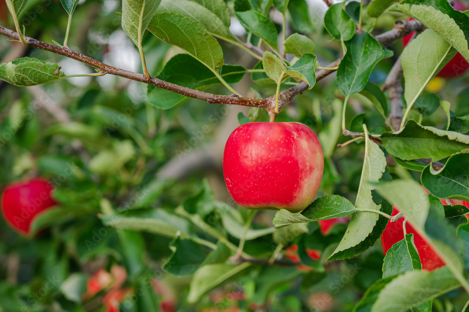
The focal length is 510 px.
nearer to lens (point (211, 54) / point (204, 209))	Point (211, 54)
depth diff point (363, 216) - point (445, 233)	9.8 cm
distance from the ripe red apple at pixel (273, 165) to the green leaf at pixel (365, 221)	7.9 cm
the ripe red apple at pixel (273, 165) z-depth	38.1 cm
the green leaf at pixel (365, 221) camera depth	37.4 cm
